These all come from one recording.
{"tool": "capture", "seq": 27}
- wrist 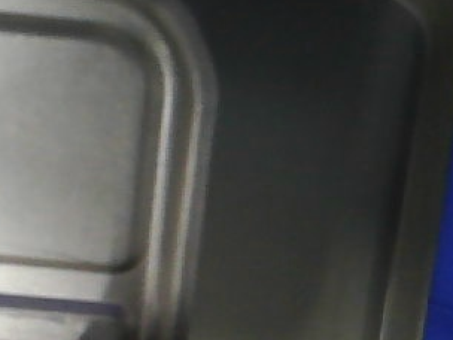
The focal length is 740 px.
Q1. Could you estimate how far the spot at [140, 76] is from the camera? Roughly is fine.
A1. 12 cm

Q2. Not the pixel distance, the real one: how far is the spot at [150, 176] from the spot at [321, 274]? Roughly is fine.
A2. 14 cm

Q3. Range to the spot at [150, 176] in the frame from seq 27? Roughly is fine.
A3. 13 cm

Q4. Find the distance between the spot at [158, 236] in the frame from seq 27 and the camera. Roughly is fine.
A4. 12 cm

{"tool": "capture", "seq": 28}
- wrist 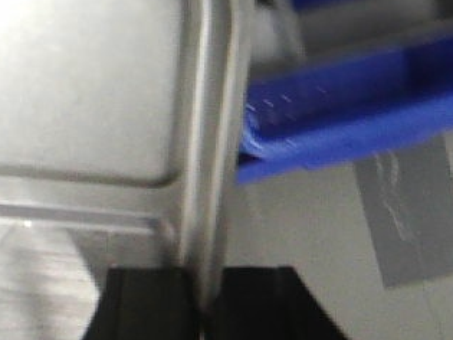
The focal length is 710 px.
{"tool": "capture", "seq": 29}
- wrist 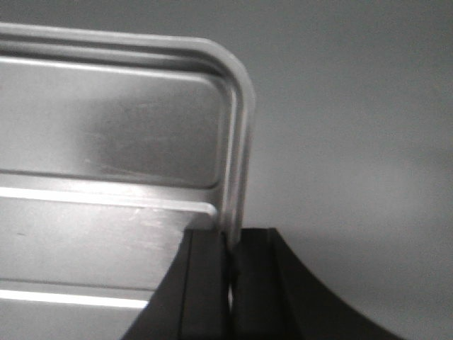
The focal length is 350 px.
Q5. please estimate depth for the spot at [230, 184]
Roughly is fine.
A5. 11 cm

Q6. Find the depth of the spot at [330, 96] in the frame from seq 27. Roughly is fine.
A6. 25 cm

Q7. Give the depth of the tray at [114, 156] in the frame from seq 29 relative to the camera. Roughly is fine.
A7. 11 cm

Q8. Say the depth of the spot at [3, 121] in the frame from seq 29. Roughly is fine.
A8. 11 cm

